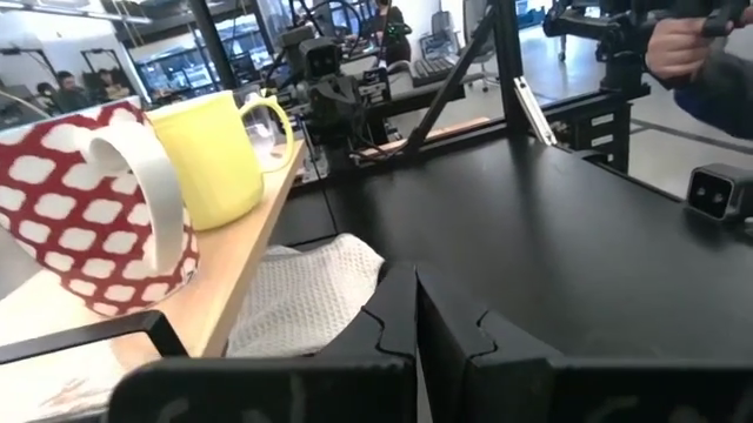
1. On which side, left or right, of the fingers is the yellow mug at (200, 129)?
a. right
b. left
b.
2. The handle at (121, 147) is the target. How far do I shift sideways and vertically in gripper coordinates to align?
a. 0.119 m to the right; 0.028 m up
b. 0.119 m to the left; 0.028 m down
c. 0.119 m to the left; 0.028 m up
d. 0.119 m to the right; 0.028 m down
c.
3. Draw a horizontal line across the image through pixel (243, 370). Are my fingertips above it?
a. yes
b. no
a.
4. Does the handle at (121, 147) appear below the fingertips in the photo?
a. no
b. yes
a.
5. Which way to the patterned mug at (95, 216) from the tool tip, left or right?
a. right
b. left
b.
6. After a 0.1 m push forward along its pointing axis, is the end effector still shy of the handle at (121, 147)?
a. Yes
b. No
b.
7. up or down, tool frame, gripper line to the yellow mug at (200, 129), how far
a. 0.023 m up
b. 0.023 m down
a.
